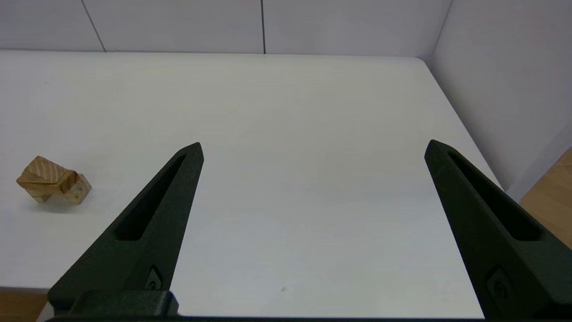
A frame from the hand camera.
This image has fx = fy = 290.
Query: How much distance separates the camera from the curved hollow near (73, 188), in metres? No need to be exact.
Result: 0.37m
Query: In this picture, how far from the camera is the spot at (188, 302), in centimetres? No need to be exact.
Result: 29cm
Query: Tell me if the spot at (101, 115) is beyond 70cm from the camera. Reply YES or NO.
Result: NO
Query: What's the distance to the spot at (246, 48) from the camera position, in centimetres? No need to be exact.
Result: 70cm
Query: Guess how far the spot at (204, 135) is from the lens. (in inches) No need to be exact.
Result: 19in
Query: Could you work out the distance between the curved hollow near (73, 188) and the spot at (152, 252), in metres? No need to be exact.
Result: 0.38m
